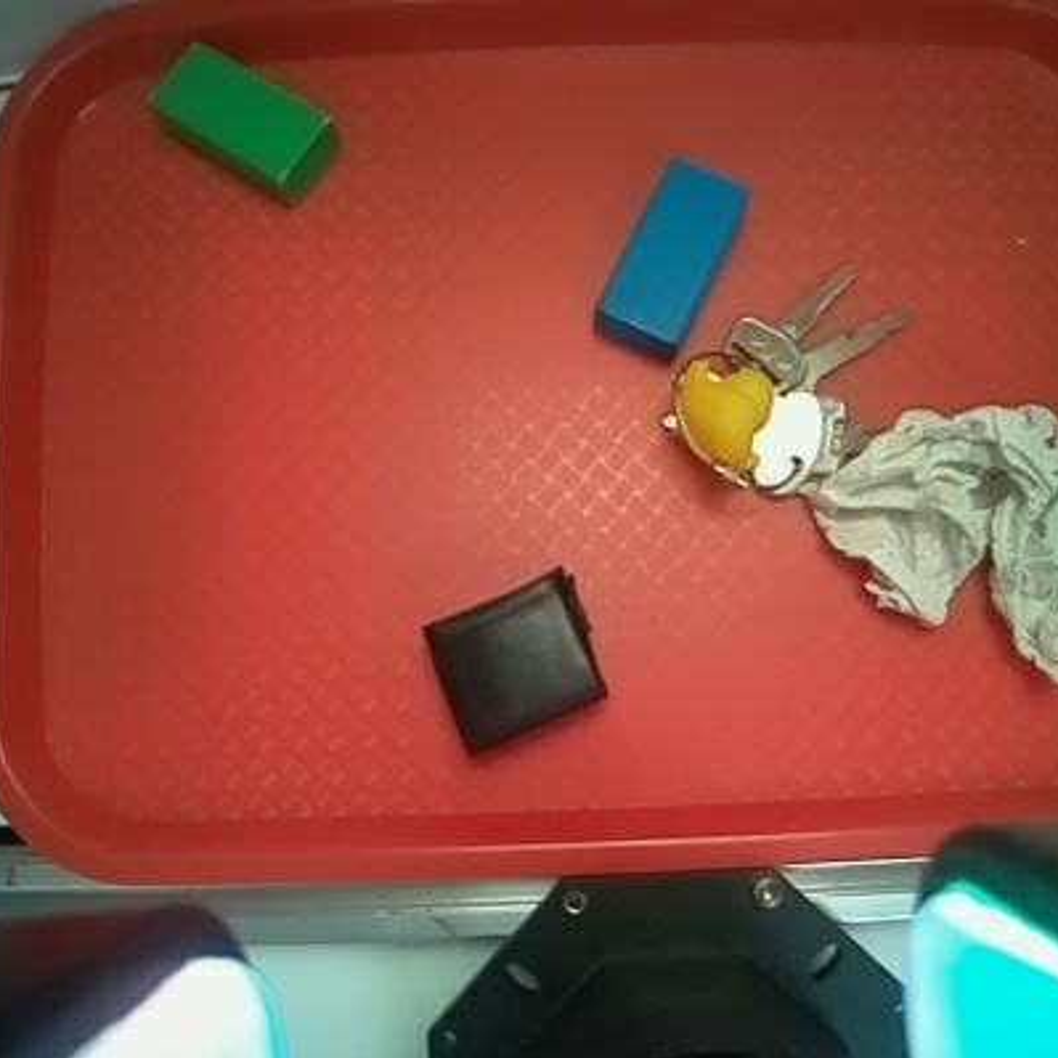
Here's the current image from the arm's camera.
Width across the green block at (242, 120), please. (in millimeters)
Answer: 33 mm
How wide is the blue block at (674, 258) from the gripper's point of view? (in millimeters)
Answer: 30 mm
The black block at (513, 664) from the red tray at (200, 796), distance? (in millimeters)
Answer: 114 mm
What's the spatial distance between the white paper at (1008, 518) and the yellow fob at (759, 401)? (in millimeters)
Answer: 86 mm
